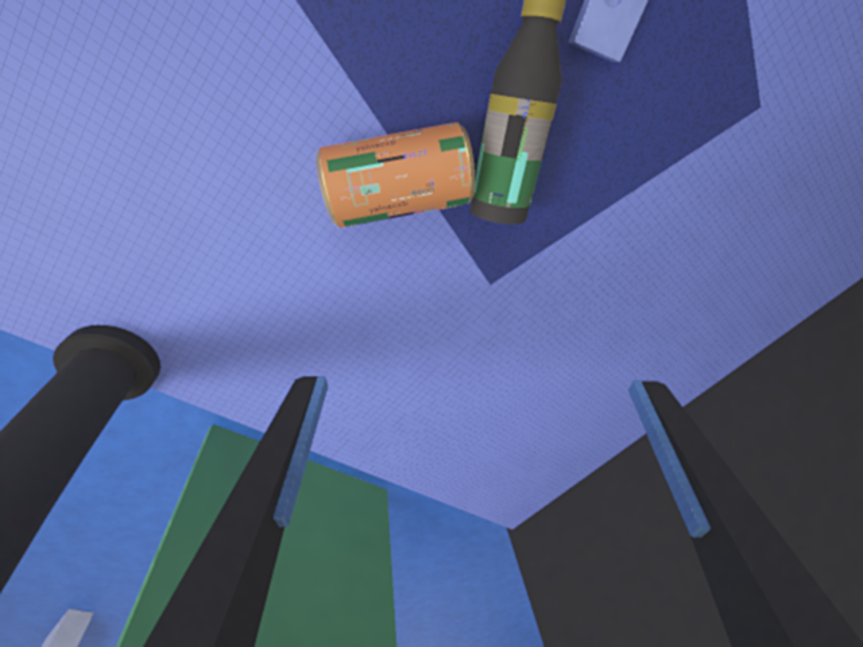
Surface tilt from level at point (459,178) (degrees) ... 5
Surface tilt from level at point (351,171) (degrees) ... 30
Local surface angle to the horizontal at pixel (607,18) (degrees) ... 0
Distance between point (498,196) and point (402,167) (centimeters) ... 8.8
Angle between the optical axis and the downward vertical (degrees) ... 34
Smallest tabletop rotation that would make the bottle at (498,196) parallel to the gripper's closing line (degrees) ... 82
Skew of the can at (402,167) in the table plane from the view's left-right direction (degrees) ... 8
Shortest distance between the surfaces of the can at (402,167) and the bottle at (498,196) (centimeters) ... 0.5
